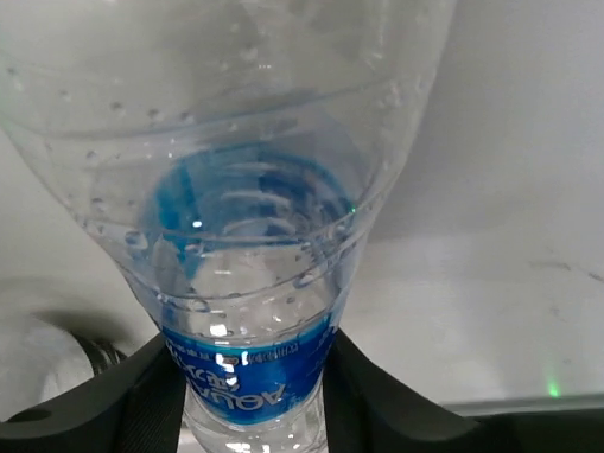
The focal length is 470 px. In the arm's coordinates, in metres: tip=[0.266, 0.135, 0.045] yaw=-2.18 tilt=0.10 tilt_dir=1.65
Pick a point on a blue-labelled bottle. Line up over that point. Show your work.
Blue-labelled bottle: at (222, 129)
Where the gripper would land: (257, 328)
Gap right in the image ≈ -0.011 m
Gap up in the image ≈ 0.053 m
Image right, in the arm's axes = (cos(yaw), sin(yaw)) = (cos(-2.18), sin(-2.18)) = (-0.572, -0.820)
Image up, in the arm's axes = (-sin(yaw), cos(yaw)) = (0.820, -0.572)
Move = gap right × image right + gap up × image up = -0.011 × (-0.572, -0.820) + 0.053 × (0.820, -0.572) = (0.050, -0.021) m
Target = tip + move = (0.266, 0.135) + (0.050, -0.021) = (0.316, 0.114) m
Distance to move = √(0.050² + (-0.021)²) = 0.054 m
Lined up already (within 0.02 m)? 0.054 ≥ 0.02, so no
